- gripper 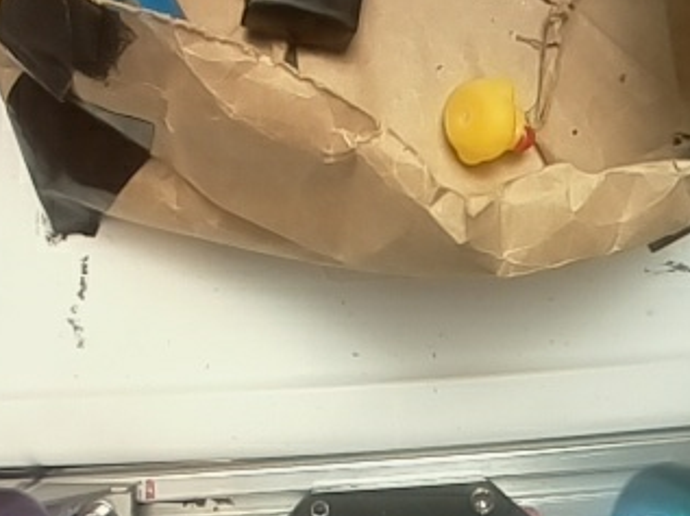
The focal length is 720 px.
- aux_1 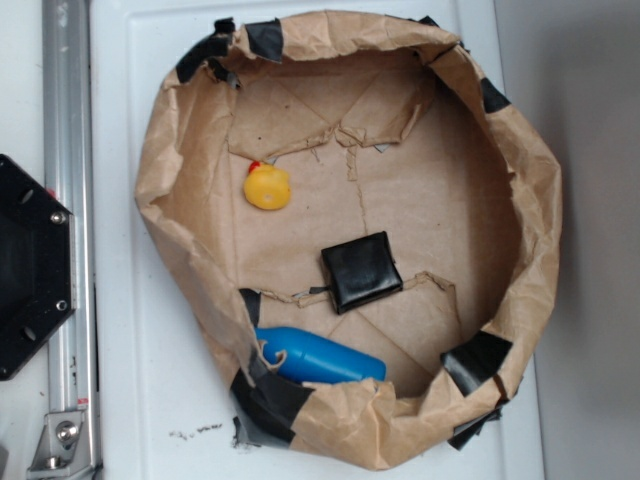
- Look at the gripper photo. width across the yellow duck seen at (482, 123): 0.031 m
